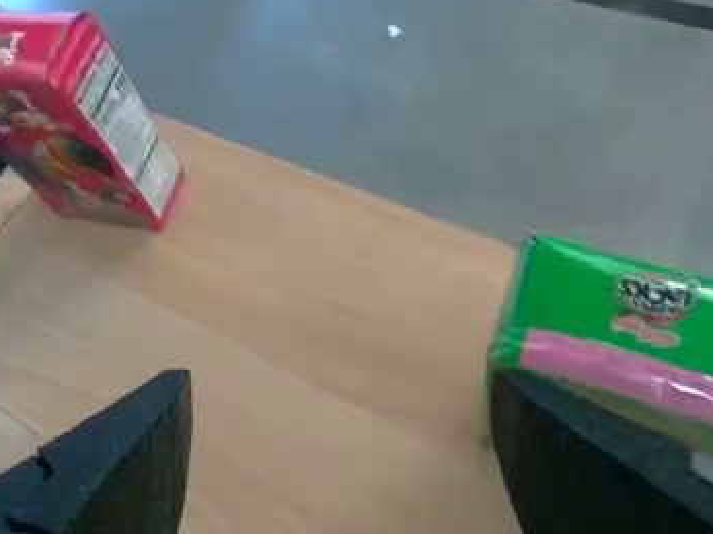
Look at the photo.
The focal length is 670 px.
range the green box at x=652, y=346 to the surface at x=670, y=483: 0.120 m.
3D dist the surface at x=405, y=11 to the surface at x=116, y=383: 1.740 m.
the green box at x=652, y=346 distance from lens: 0.181 m.
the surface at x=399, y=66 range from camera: 1.778 m.
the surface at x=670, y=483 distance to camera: 0.069 m.
